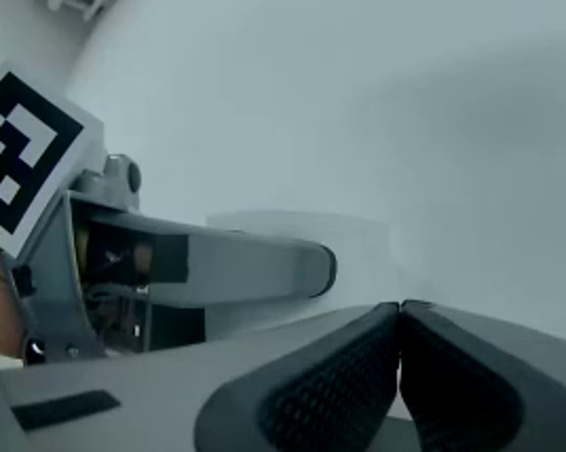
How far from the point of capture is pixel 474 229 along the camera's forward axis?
20.1cm

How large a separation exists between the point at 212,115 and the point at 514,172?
40.9 centimetres

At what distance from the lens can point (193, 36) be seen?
589 millimetres

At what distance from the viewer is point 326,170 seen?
11.94 inches

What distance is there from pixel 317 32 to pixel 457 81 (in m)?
0.203

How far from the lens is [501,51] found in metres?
0.190

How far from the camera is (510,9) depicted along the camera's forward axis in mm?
183

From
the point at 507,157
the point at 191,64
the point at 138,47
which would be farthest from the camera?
the point at 138,47

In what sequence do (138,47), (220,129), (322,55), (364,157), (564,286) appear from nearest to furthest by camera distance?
(564,286)
(364,157)
(322,55)
(220,129)
(138,47)

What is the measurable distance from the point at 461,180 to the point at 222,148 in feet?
1.022

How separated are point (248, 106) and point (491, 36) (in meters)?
0.305

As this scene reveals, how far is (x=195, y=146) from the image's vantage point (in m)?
0.479

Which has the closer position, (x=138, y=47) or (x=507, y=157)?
(x=507, y=157)

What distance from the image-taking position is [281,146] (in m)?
0.351

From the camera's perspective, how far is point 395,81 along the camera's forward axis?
260 millimetres

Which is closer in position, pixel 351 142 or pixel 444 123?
pixel 444 123

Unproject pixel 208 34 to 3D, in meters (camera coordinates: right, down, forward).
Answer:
(-0.160, -0.336, 0.545)

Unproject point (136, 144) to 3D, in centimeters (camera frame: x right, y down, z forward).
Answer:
(-29.8, -14.6, 64.6)

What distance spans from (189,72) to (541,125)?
22.37 inches

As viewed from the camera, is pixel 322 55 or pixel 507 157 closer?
pixel 507 157

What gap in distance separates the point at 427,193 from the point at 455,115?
6.9cm

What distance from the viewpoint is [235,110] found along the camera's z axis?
16.76 inches

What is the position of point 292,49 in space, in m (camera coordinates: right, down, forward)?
(0.000, -0.218, 0.370)
